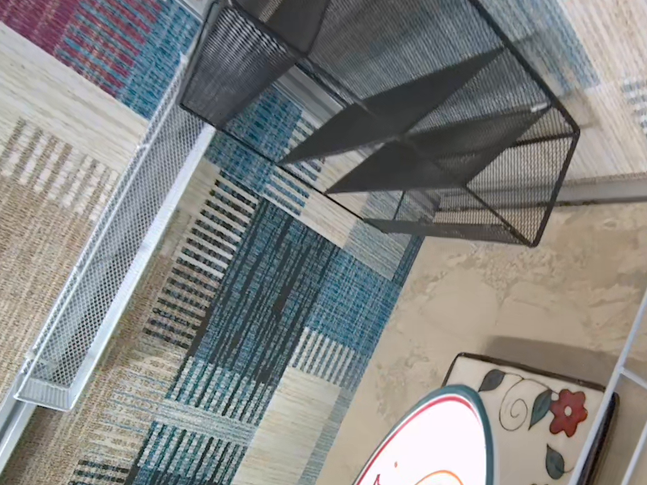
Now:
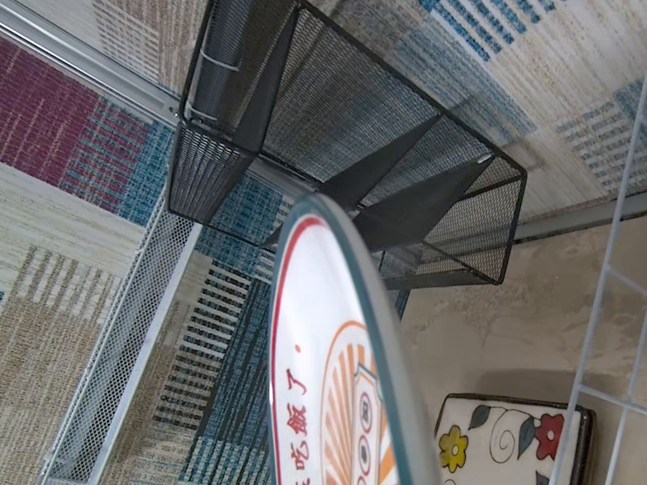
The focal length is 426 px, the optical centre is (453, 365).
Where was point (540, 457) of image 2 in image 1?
[553, 431]
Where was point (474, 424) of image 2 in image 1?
[485, 388]
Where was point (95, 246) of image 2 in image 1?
[93, 132]
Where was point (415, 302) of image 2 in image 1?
[428, 250]
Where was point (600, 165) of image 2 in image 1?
out of view
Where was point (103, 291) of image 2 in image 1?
[98, 184]
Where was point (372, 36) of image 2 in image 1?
out of view
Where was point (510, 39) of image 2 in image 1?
out of view
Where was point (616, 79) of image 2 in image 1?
out of view
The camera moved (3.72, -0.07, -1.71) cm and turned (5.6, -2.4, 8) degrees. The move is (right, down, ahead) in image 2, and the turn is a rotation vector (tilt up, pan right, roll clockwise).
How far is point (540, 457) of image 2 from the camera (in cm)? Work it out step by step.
Match in image 1: (553, 431)
Lens distortion: small, but non-square pixels can throw off triangulation
Depth ≈ 40.1 cm
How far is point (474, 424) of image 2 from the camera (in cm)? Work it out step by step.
Match in image 1: (485, 388)
Lens distortion: small
With the camera's turn undone = (485, 388) rotated by (-5.6, 2.4, -8) degrees = (509, 424)
Disparity in x = 509 - 474 = 35 px
Pixels from centre = 509 - 453 = 56 px
Depth = (focal length × move right - pixels from centre × move ahead) / disparity = (426 × 3.72 - 56 × (-1.71)) / 35 = (1584.72 - (-95.76)) / 35 = 1680.48 / 35 = 48.0 cm
